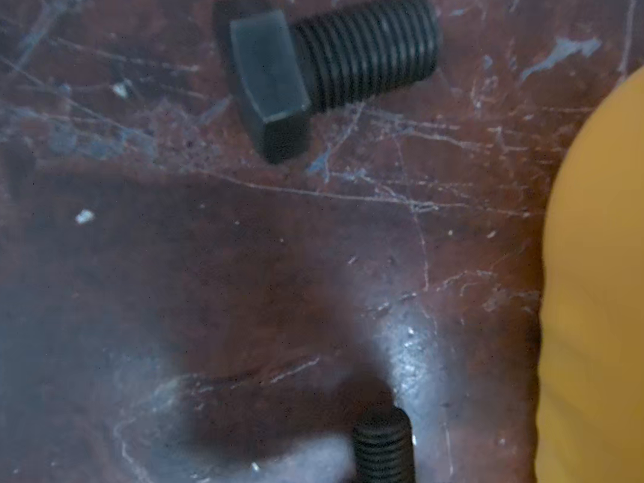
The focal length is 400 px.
What's the distance from my viewpoint to the marble tabletop at column 45, row 327? Give it in inches.
Answer:
approx. 3.8 in
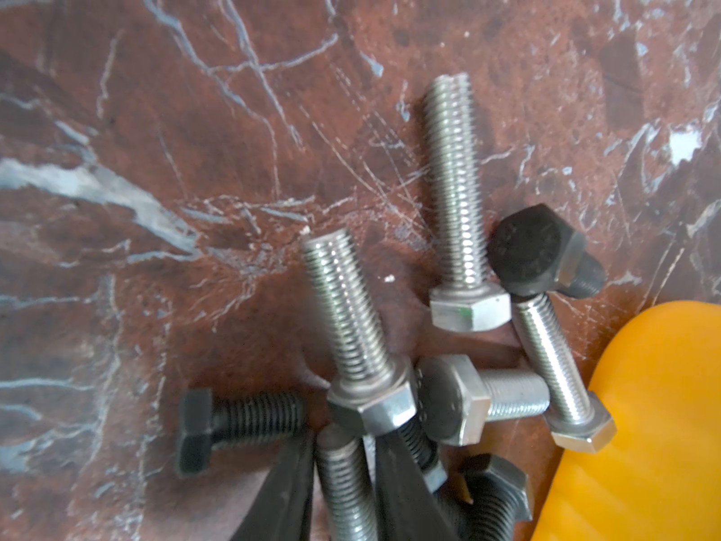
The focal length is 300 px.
What's the distance from my viewpoint to the silver bolt at column 348, row 508? Give it in inches.
Answer:
approx. 3.5 in
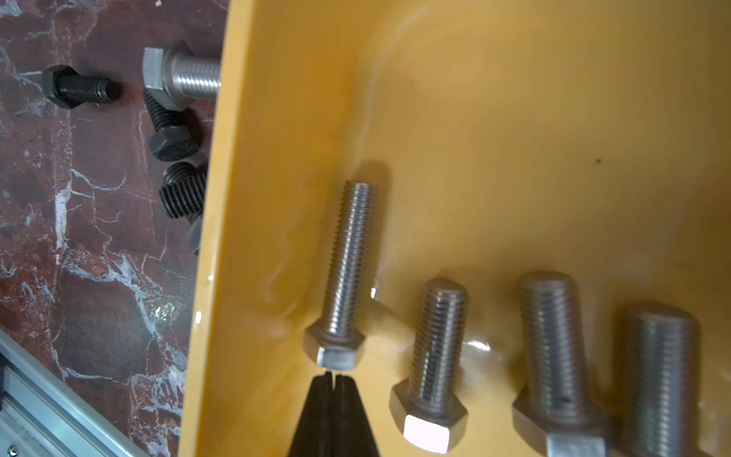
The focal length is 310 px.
What's the distance from my viewpoint to the slim silver bolt at column 349, row 268? Give it in inches.
Answer:
approx. 4.4 in
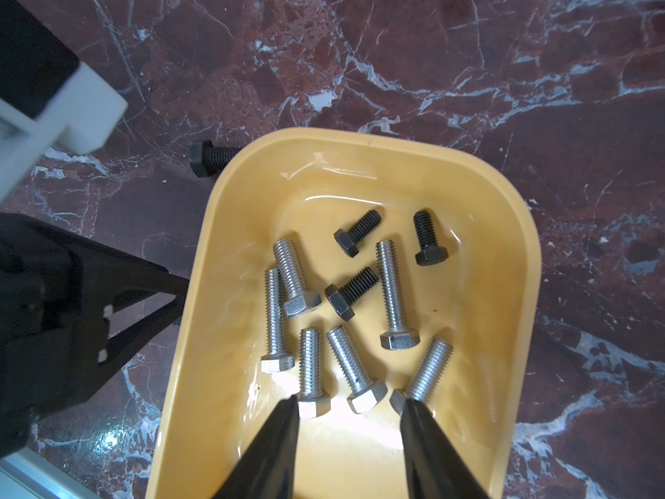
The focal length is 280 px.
What's the distance from my viewpoint to the silver bolts at column 391, row 294? Give it in inches.
Answer:
approx. 7.1 in
